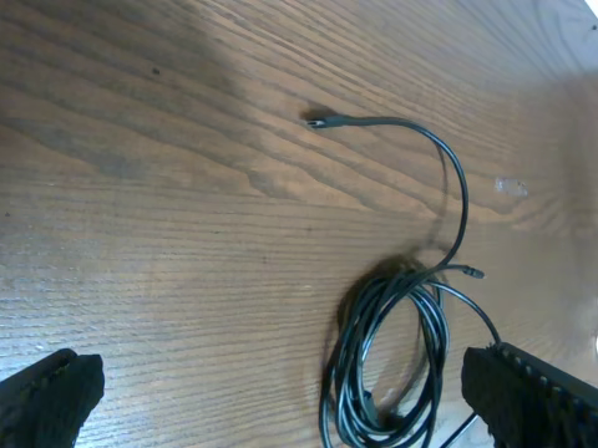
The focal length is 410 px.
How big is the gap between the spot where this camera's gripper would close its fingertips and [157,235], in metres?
0.118

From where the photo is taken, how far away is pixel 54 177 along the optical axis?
161 millimetres

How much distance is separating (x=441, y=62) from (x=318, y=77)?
0.506 feet

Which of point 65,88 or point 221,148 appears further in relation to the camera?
point 221,148

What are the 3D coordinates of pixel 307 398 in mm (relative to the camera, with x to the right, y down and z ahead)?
(5, 113, 260)

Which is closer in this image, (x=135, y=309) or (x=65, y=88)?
(x=65, y=88)

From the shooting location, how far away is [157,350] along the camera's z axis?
0.631 ft

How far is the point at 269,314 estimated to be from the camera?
0.237 metres

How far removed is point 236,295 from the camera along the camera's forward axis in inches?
8.72

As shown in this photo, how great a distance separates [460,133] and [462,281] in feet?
0.454

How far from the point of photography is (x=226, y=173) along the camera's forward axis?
0.705 feet

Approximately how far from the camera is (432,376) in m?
0.329

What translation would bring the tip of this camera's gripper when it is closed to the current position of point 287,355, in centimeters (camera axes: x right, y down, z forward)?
(-0.2, 4.6, 15.2)

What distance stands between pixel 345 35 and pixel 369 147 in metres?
0.077

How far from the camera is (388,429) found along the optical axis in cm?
29.3

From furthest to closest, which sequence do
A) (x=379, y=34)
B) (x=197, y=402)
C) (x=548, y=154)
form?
(x=548, y=154)
(x=379, y=34)
(x=197, y=402)

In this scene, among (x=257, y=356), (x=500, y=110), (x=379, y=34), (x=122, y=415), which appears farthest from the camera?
(x=500, y=110)

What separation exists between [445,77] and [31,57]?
12.42 inches

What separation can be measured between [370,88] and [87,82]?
0.191 meters

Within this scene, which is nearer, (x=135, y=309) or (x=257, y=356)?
(x=135, y=309)

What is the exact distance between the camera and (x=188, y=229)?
7.93 inches

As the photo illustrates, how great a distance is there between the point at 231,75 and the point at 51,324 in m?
0.148

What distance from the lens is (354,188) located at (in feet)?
0.929

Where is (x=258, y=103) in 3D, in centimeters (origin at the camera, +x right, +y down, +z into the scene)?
(-2.3, -6.8, 22.7)

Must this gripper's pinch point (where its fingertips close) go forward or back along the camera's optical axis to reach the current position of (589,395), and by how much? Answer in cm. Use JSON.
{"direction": "back", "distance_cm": 2.4}

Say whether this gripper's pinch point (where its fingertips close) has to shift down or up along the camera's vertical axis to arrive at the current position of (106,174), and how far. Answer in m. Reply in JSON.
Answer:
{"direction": "up", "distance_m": 0.056}

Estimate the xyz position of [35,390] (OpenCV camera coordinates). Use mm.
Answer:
(-49, 31, 73)
